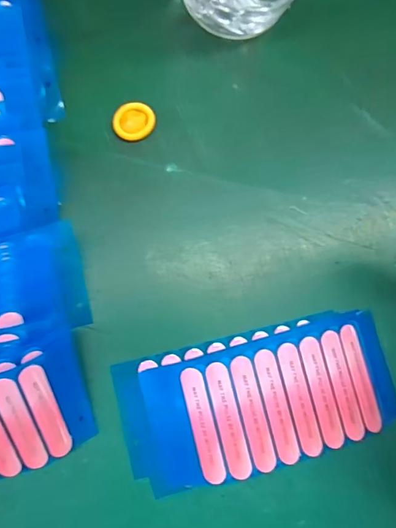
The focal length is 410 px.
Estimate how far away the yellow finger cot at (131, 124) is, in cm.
21.3
